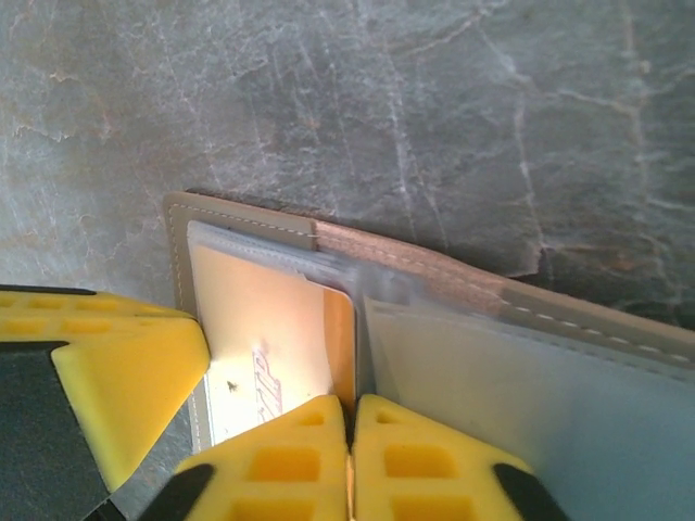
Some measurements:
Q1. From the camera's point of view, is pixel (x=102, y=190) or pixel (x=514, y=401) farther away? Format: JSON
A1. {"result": "pixel (x=102, y=190)"}

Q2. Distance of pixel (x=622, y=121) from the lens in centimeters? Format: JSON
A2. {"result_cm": 5.4}

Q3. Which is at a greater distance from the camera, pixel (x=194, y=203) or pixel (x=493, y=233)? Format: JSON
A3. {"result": "pixel (x=194, y=203)"}

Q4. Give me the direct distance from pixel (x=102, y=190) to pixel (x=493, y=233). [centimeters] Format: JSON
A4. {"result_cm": 14.9}

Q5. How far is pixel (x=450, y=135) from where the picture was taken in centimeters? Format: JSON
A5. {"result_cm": 6.9}

